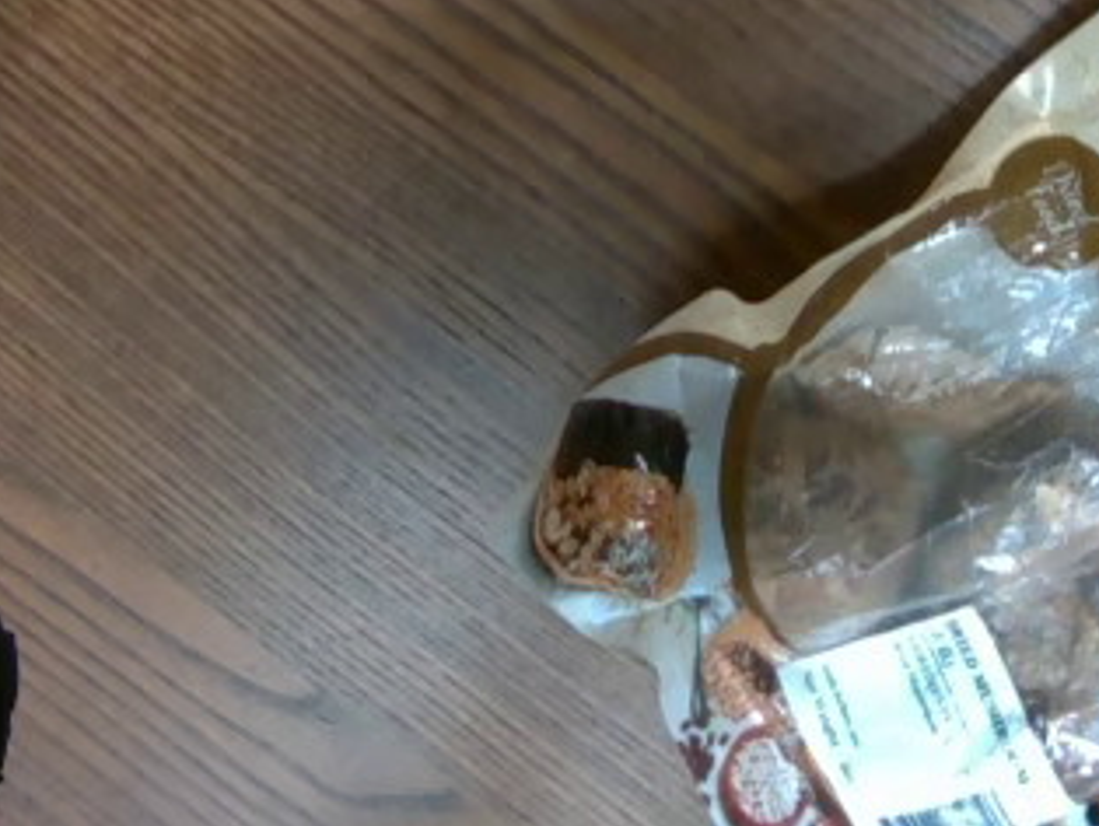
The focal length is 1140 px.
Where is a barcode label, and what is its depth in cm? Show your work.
Location: (922, 743)
Edge pixels: (837, 791), (1017, 703)
Size in pixels = sqrt((1017 - 837)^2 + (791 - 703)^2) = 200 px
Real size ≈ 3.7 cm
Distance from the camera = focal length * real size / size in pixels = 1140 * 3.7 / 200 = 21.1 cm
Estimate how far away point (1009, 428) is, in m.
0.20
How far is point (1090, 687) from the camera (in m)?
0.20
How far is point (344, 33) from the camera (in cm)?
23.0
